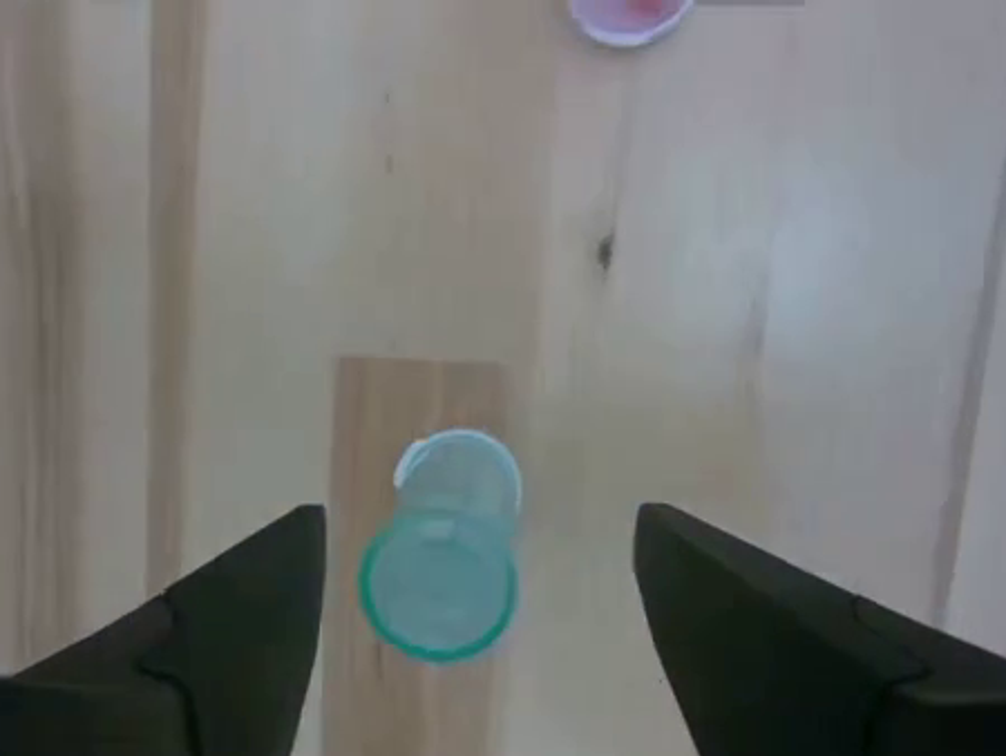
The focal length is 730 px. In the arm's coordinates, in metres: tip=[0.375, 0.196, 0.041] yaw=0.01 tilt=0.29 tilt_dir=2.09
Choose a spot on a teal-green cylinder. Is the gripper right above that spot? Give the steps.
Teal-green cylinder: at (445, 551)
Going straight down, the gripper lands at: (484, 528)
Error right in the image ≈ -0.004 m
Error up in the image ≈ 0.000 m
Image right, in the arm's axes = (cos(yaw), sin(yaw)) = (cos(0.01), sin(0.01)) = (1.000, 0.010)
Image up, in the arm's axes = (-sin(yaw), cos(yaw)) = (-0.010, 1.000)
Move = error right × image right + error up × image up = -0.004 × (1.000, 0.010) + 0.000 × (-0.010, 1.000) = (-0.004, 0.000) m
New position = tip + move = (0.375, 0.196) + (-0.004, 0.000) = (0.371, 0.196) m
Length of the move = √((-0.004)² + 0.000²) = 0.004 m
Lined up (within 0.02 m)? 0.004 < 0.02, so yes
